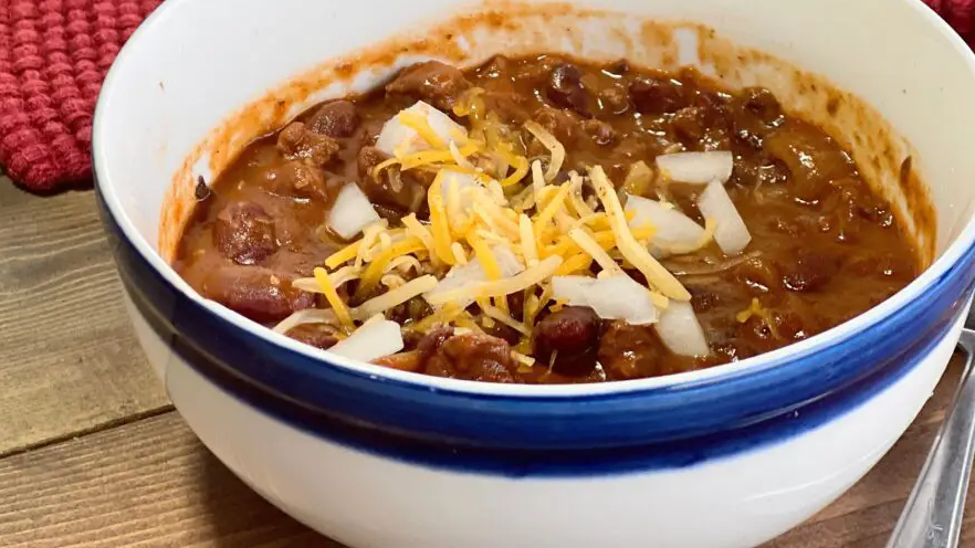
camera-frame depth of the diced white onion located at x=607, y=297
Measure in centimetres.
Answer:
Close to 31.2 cm.
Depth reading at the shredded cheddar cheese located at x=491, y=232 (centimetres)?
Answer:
Roughly 31.9 cm.
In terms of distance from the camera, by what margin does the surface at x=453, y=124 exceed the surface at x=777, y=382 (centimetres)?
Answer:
It's 10.8 cm farther away.
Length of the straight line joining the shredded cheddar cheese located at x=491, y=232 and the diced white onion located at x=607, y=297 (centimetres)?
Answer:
The distance is about 2.2 cm.
